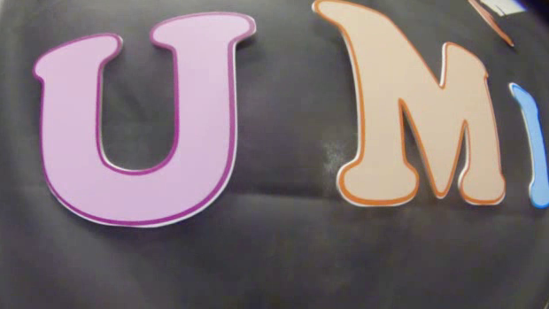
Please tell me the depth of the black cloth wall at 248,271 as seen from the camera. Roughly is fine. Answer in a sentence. The black cloth wall at 248,271 has a depth from the camera of 29 centimetres.
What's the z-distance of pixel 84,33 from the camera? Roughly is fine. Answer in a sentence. Seen from the camera, pixel 84,33 lies at a depth of 32 centimetres.
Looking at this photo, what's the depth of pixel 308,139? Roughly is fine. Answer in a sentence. Measured from the camera, pixel 308,139 is 30 centimetres away.
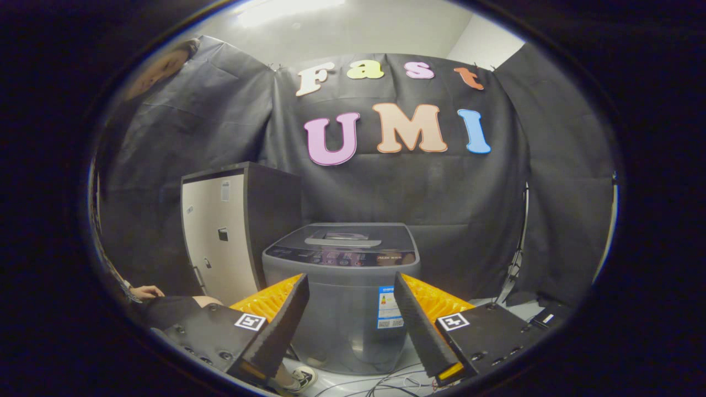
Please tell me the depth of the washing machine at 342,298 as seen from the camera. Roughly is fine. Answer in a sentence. The washing machine at 342,298 has a depth from the camera of 35 centimetres.
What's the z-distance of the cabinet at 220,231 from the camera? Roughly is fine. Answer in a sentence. Seen from the camera, the cabinet at 220,231 lies at a depth of 38 centimetres.
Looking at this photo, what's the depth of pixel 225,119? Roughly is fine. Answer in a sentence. Measured from the camera, pixel 225,119 is 65 centimetres away.
